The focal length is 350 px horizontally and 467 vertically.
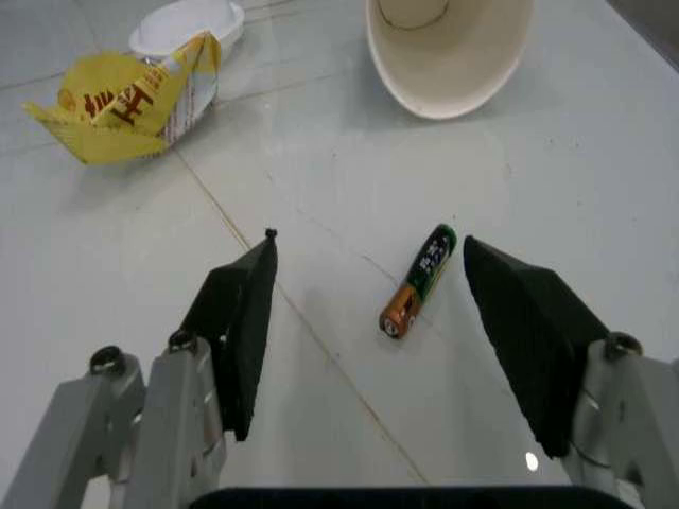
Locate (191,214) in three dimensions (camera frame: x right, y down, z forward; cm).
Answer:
(-7.7, -1.7, 18.3)

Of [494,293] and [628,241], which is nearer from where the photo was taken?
[494,293]

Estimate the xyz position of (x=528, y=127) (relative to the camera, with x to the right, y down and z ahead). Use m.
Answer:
(0.109, -0.054, 0.191)

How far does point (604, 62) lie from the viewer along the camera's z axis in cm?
21.9

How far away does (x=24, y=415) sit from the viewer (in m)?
0.13

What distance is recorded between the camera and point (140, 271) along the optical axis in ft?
0.54

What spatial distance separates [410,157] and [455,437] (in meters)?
0.12

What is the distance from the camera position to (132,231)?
182mm

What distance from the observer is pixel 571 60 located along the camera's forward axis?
0.736 feet

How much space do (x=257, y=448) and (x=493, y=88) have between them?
0.621 ft

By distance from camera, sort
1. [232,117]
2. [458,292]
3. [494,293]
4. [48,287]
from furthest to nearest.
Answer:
[232,117]
[48,287]
[458,292]
[494,293]

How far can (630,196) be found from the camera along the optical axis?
155 millimetres

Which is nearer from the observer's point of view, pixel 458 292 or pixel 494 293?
pixel 494 293

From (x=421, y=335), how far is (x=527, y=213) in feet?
0.24

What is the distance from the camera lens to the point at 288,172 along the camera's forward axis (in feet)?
0.63

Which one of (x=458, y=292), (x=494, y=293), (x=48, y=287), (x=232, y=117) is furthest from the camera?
(x=232, y=117)

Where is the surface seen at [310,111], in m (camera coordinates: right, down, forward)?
(-0.016, -0.072, 0.226)

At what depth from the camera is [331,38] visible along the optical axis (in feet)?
0.94

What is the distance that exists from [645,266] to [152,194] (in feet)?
0.79

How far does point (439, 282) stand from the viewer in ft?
0.47

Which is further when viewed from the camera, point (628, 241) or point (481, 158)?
point (481, 158)

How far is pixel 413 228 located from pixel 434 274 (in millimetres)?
27

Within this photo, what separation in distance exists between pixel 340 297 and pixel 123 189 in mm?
148
